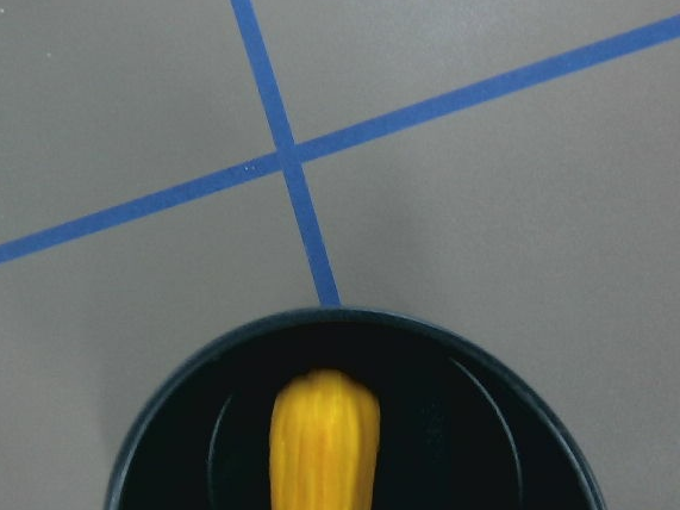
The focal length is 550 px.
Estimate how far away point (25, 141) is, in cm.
32.2
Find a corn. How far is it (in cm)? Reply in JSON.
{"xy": [326, 416], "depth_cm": 21.3}
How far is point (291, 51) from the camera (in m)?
0.295
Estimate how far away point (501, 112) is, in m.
0.275
